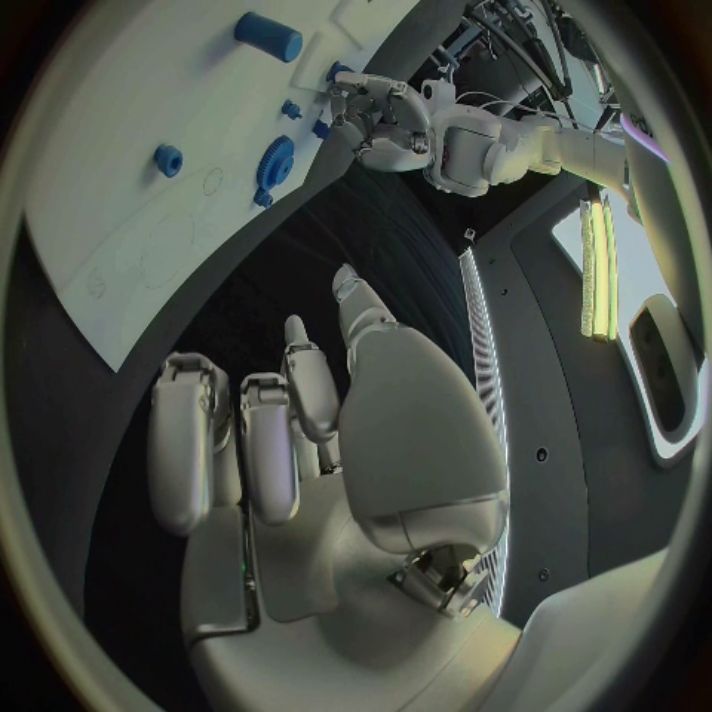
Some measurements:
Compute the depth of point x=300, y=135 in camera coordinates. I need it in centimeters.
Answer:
Point x=300, y=135 sits about 21 centimeters away.
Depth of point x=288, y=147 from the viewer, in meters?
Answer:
The depth is 0.19 meters.
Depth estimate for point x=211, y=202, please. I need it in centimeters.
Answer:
Around 14 centimeters.
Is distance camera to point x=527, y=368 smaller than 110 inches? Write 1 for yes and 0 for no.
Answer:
1
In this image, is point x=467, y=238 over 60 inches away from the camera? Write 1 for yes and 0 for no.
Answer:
1
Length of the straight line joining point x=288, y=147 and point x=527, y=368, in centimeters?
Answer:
About 190 centimeters, straight-line.
